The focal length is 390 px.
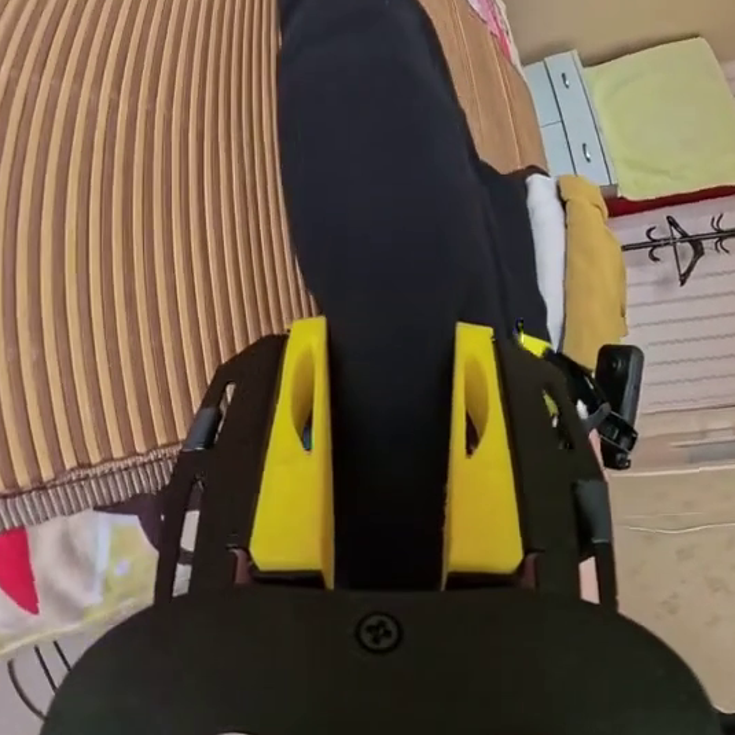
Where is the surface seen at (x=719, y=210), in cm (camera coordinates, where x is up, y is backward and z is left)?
(111.7, -198.0, -262.9)

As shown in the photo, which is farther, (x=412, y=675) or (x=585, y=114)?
(x=585, y=114)

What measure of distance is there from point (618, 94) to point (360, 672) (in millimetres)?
3291

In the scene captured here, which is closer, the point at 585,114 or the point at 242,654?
the point at 242,654

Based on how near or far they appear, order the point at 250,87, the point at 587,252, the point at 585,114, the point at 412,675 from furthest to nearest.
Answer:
the point at 585,114 → the point at 587,252 → the point at 250,87 → the point at 412,675

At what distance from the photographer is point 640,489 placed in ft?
5.45

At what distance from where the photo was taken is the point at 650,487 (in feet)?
5.43

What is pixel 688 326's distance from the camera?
241.2 centimetres

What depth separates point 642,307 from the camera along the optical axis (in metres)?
2.63

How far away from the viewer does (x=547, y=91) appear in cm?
209.1

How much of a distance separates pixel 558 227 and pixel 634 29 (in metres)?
2.64

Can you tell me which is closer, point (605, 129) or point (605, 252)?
point (605, 252)

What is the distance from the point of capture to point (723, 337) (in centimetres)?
224.2

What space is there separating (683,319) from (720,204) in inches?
38.26

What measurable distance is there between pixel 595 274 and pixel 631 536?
4.242 ft

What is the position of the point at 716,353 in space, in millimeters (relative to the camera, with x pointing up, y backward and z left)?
(40, -2304, -2765)

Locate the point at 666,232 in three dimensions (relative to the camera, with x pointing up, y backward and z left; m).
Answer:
(0.977, -2.259, -2.260)

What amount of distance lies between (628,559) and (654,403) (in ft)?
6.93

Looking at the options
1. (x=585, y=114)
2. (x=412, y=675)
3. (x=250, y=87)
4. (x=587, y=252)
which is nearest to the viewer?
(x=412, y=675)

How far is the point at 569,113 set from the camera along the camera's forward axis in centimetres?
205.1

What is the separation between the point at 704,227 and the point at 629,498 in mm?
2140

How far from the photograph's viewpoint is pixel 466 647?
4.7cm

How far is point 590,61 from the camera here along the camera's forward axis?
202.2 cm
